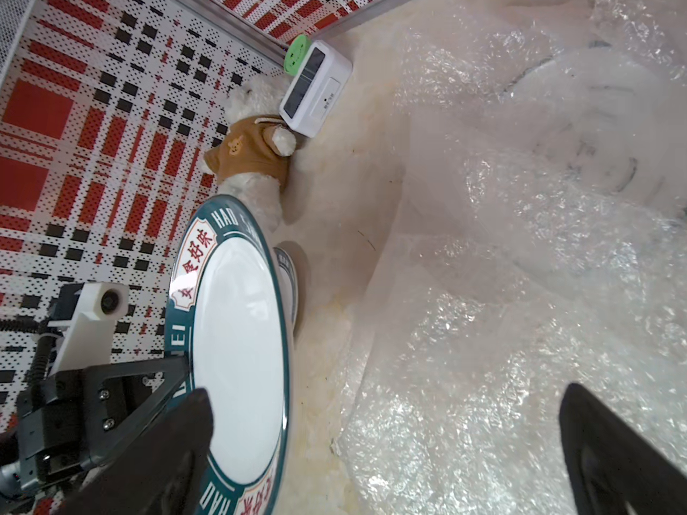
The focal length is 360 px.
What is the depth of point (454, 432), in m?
0.30
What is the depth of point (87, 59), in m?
0.62
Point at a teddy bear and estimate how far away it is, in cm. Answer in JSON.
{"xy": [248, 164], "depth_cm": 60.3}
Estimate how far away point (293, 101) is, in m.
0.60
